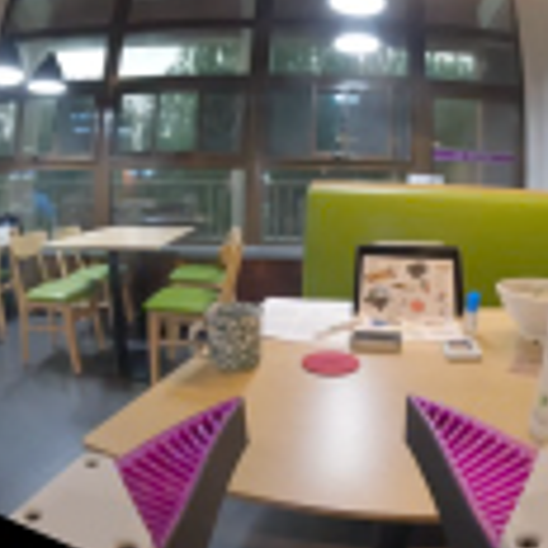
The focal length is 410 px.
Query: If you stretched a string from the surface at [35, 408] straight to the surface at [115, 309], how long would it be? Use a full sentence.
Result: The surface at [35, 408] and the surface at [115, 309] sit about 0.79 m from each other.
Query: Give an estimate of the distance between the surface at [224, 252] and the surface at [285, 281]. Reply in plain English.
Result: Straight-line distance, the surface at [224, 252] to the surface at [285, 281]: 1.22 m.
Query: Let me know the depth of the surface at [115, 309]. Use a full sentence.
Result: The estimated depth of the surface at [115, 309] from the camera is 2.26 m.
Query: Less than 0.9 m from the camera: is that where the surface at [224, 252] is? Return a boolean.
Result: false
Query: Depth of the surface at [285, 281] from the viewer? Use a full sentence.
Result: The distance between the lens and the surface at [285, 281] is 3.30 m.
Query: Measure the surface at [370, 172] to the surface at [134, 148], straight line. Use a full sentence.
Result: As the crow flies, the surface at [370, 172] to the surface at [134, 148] is 2.05 m.
